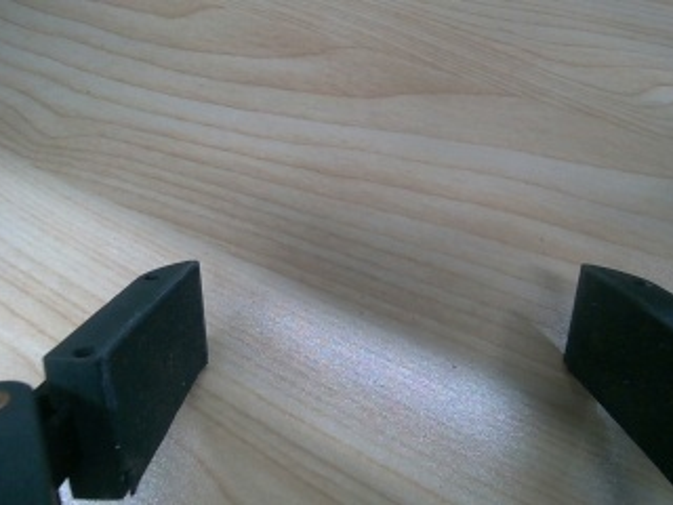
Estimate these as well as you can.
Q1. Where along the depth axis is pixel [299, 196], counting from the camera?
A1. It's roughly 12.8 cm from the lens.

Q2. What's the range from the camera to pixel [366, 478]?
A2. Maybe 9.3 cm.

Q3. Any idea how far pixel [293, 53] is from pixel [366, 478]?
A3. Around 13.3 cm.

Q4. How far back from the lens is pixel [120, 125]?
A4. Looks like 14.2 cm.

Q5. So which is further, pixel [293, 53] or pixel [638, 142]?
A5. Farther: pixel [293, 53]

